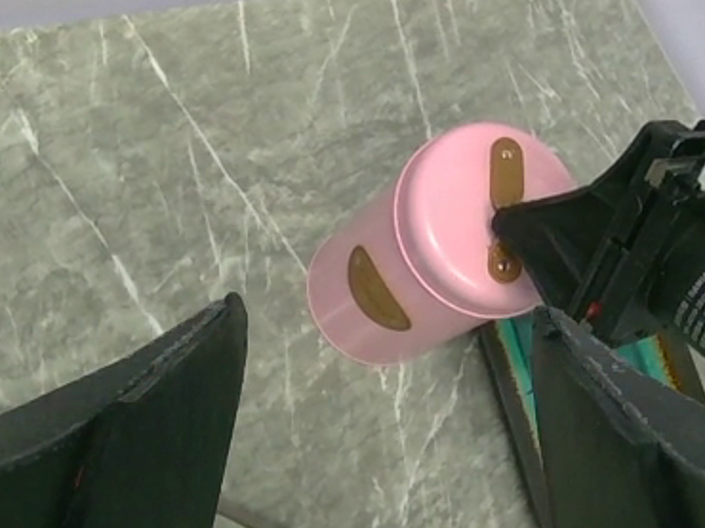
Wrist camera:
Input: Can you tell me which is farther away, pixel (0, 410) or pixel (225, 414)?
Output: That would be pixel (0, 410).
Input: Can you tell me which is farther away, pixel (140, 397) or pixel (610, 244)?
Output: That would be pixel (610, 244).
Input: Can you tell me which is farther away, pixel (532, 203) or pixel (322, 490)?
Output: That would be pixel (322, 490).
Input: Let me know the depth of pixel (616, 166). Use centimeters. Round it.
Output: It's 31cm away.
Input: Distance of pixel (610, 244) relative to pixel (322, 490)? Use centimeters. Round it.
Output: Estimated: 26cm.
